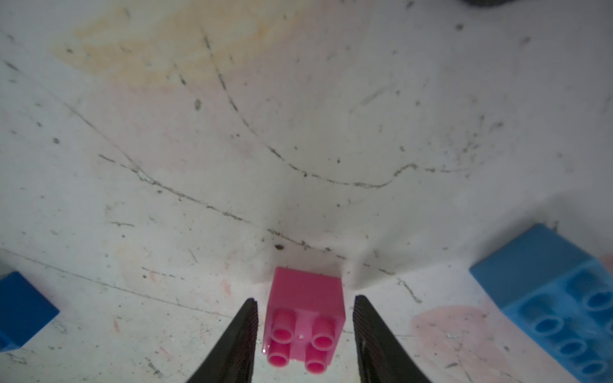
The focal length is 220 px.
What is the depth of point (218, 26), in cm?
6.6
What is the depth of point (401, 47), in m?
0.065
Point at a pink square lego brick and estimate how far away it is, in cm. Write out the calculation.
Position in the image: (305, 311)
Opposite edges: (266, 314), (342, 329)
Span in the image = sqrt((342 - 266)**2 + (329 - 314)**2) = 77 px
True span ~ 3.1 cm
Depth = focal length * true span / span in the image = 220 * 3.1 / 77 = 8.9 cm
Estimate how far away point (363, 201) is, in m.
0.086
